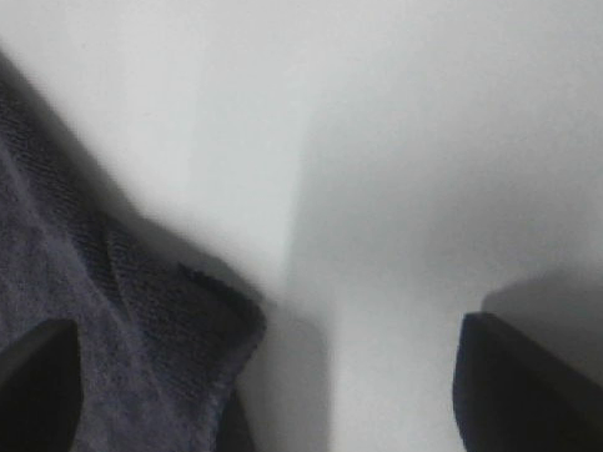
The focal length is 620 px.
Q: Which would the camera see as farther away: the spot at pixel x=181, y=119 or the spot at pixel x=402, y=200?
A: spot at pixel x=181, y=119
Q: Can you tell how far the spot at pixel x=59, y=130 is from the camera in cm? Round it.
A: 19
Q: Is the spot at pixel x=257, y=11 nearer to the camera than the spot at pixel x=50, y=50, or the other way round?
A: spot at pixel x=257, y=11
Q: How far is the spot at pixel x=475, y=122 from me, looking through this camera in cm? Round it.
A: 11
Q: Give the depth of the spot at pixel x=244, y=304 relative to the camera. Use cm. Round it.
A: 15
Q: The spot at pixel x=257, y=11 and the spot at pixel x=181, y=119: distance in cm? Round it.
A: 4
